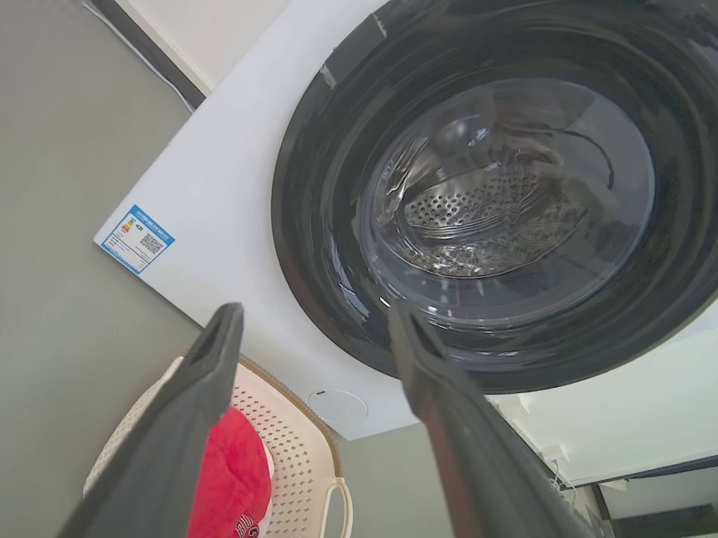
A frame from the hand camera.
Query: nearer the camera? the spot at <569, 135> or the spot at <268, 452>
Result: The spot at <569, 135>
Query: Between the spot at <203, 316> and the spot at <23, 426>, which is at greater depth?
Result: The spot at <203, 316>
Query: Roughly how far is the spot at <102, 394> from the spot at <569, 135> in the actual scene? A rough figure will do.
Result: About 614 mm
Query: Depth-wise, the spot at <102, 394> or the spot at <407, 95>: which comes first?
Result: The spot at <407, 95>
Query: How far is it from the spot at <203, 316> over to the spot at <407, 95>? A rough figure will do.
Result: About 438 mm
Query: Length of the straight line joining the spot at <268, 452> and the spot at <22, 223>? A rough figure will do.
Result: About 483 mm
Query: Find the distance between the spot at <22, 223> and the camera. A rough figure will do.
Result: About 451 mm
